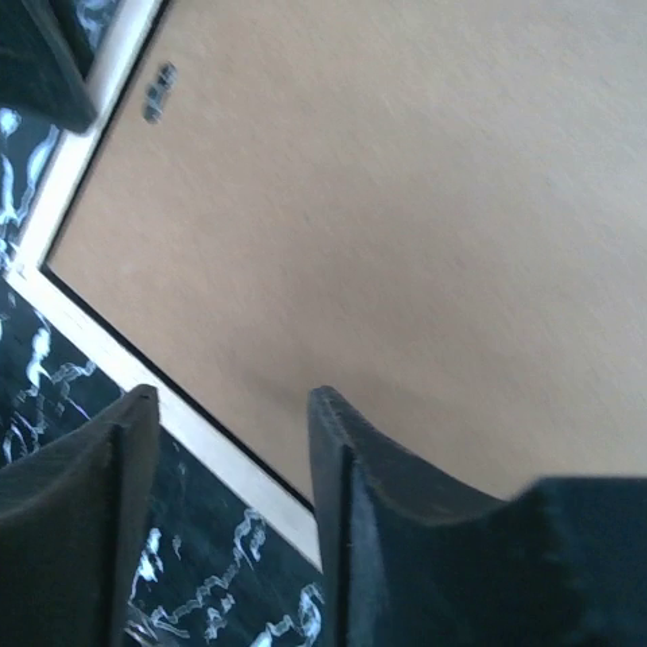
In the left-right direction, the white strip at (262, 492) is displaced from the claw by 8 millimetres to the right.
Counting only the direction the gripper points, the white strip at (262, 492) is ahead of the jaw tips by 11 millimetres.
